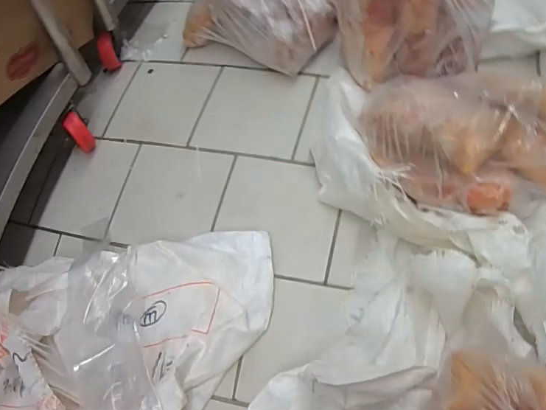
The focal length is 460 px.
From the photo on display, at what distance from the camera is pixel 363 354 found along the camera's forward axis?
596 mm

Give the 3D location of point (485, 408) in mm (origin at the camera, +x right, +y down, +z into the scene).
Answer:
(209, 208, 391)

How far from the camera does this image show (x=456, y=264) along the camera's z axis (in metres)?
0.540

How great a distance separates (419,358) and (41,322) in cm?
60.6

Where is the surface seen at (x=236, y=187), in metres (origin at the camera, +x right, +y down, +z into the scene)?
(-0.063, -0.030, 0.793)

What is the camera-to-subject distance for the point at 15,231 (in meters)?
0.801

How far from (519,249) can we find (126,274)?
1.917ft

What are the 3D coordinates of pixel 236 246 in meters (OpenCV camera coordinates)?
(-0.058, 0.063, 0.707)

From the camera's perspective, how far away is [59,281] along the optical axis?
698 mm

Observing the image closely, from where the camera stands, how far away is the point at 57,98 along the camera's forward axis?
2.434 ft

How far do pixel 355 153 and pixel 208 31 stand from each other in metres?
0.432

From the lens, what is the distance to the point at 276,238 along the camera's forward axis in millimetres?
741

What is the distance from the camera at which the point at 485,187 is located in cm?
53.5

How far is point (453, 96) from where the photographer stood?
2.052 ft

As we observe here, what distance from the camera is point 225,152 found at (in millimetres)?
826
